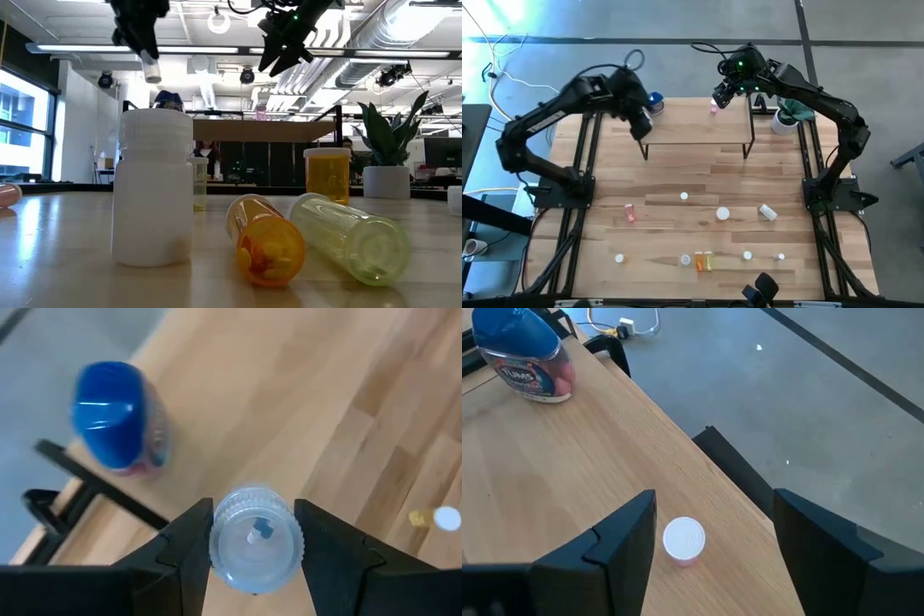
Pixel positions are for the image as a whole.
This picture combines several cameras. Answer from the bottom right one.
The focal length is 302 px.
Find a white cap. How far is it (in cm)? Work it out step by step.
Position in the image: (685, 539)
Opposite edges: (668, 523), (700, 554)
Span in pixels = √((700 − 668)² + (554 − 523)²) = 45 px
Physical span ≈ 2.7 cm
Depth = focal length × physical span ÷ span in pixels = 302 × 2.7 ÷ 45 = 18.1 cm
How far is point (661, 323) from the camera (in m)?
1.768
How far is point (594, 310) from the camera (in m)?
1.821
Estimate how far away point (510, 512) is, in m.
0.251
